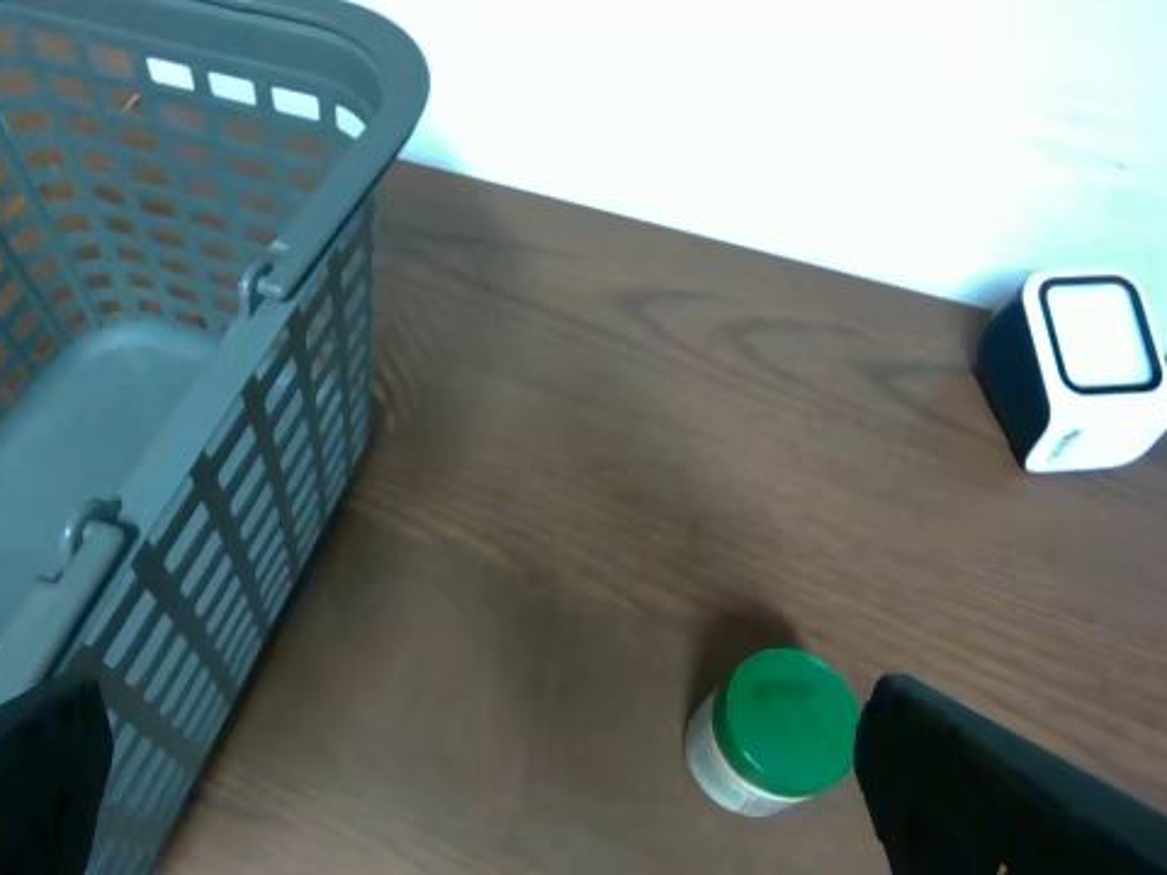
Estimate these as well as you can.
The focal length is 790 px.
**How long is the green-lidded jar in reality? Measure in centimetres. Leave out the unit.**
9.3

**How far is the green-lidded jar from where the picture was taken? Measure in centimetres. Leave out the unit.**
37.2

**Looking at this photo, what's the depth of the grey plastic basket? Measure in centimetres. Leave out the unit.**
48.6

